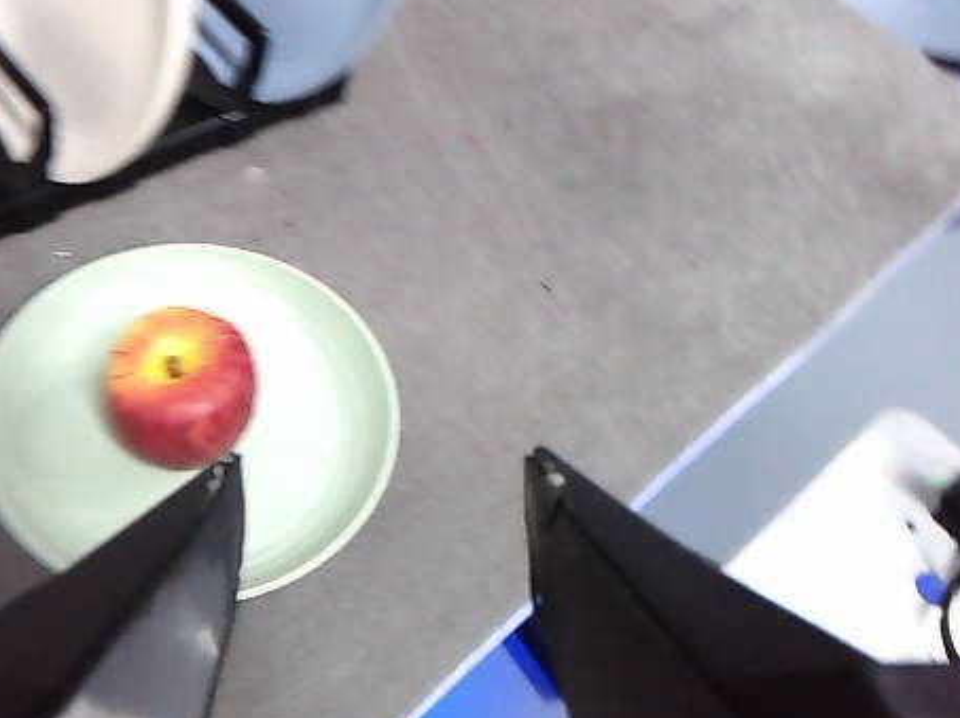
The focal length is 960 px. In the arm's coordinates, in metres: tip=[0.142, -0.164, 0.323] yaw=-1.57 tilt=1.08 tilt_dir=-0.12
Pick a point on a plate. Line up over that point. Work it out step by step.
Plate: pixel (62, 483)
Where the gripper would land: below the picture
Gap right in the picture ≈ -0.087 m
Gap up in the picture ≈ 0.159 m
Picture right, in the arm's axes = (cos(yaw), sin(yaw)) = (cos(-1.57), sin(-1.57)) = (0.001, -1.000)
Picture up, in the arm's axes = (-sin(yaw), cos(yaw)) = (1.000, 0.001)
Move = gap right × picture right + gap up × picture up = -0.087 × (0.001, -1.000) + 0.159 × (1.000, 0.001) = (0.159, 0.087) m
Goal = tip + move = (0.142, -0.164) + (0.159, 0.087) = (0.301, -0.077) m
Distance to move = √(0.159² + 0.087²) = 0.181 m
Lined up before moving (within 0.02 m)? 0.181 ≥ 0.02, so no
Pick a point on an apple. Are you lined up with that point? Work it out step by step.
Apple: pixel (181, 367)
Where the gripper would land: below the picture
Gap right in the picture ≈ -0.040 m
Gap up in the picture ≈ 0.189 m
Picture right, in the arm's axes = (cos(yaw), sin(yaw)) = (cos(-1.57), sin(-1.57)) = (0.001, -1.000)
Picture up, in the arm's axes = (-sin(yaw), cos(yaw)) = (1.000, 0.001)
Move = gap right × picture right + gap up × picture up = -0.040 × (0.001, -1.000) + 0.189 × (1.000, 0.001) = (0.189, 0.040) m
Goal = tip + move = (0.142, -0.164) + (0.189, 0.040) = (0.331, -0.124) m
Distance to move = √(0.189² + 0.040²) = 0.193 m
Lined up (within 0.02 m)? 0.193 ≥ 0.02, so no
